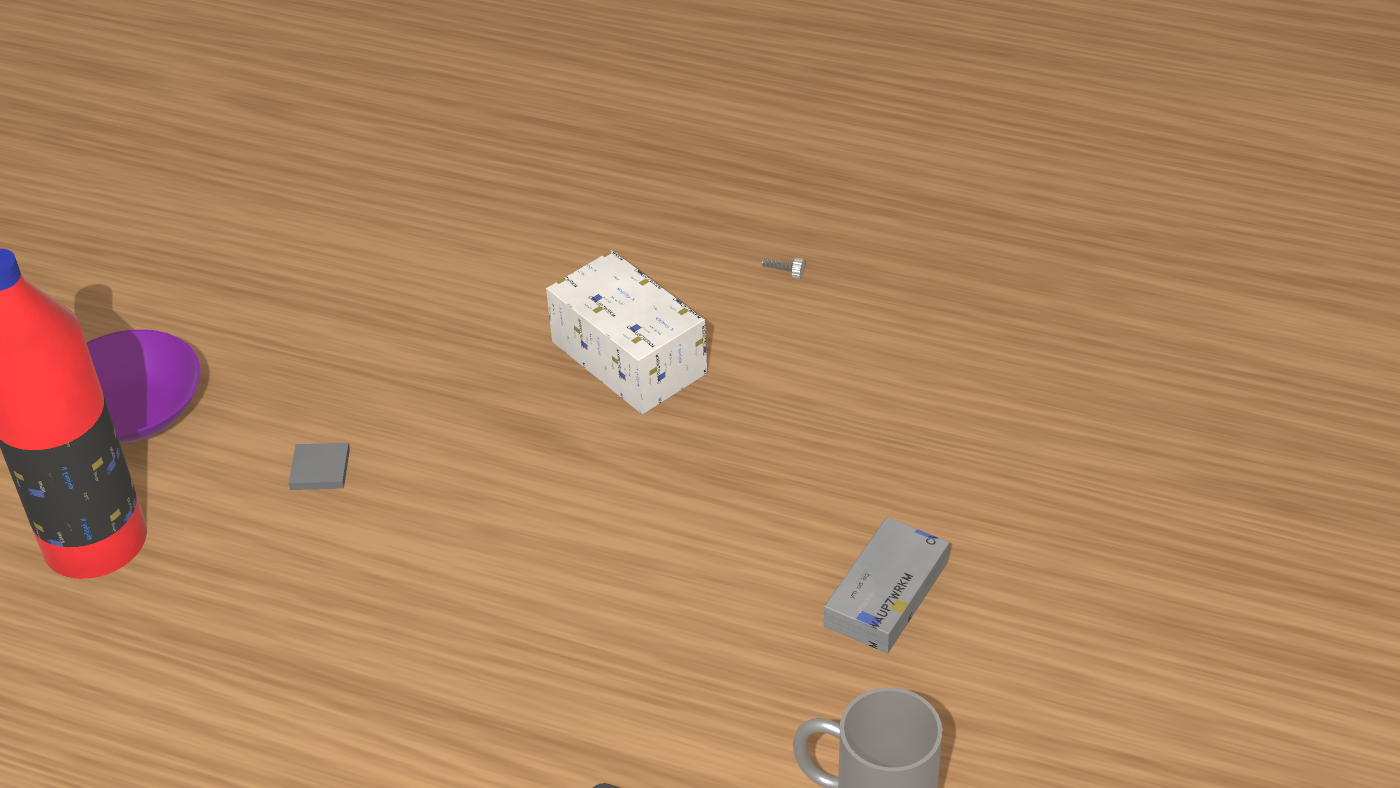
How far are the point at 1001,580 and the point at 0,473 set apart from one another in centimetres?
87.0

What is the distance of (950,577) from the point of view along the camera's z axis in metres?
1.691

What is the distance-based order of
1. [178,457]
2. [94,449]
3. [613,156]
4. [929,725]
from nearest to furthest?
1. [929,725]
2. [94,449]
3. [178,457]
4. [613,156]

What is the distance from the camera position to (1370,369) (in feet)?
6.057

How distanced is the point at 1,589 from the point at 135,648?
0.461 ft

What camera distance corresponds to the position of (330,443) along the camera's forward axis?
5.938 feet

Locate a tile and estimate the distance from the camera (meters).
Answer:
[319,466], 1.791 meters

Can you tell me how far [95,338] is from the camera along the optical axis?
1.873 metres

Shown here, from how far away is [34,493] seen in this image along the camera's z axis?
1.650 metres

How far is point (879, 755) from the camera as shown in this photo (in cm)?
152.5

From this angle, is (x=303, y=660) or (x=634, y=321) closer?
(x=303, y=660)

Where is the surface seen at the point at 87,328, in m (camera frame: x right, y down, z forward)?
(-0.574, -0.061, 1.940)

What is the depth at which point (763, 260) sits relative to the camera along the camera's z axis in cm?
195.9

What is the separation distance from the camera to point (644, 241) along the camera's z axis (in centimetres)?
200.3

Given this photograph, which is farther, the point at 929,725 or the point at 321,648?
the point at 321,648

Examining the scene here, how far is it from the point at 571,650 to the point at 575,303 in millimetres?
344

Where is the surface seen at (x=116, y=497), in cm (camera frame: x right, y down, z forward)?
(-47.6, 8.4, 168.5)

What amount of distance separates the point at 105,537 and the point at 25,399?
0.558 ft

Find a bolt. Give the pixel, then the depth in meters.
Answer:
[792, 267], 1.945 meters
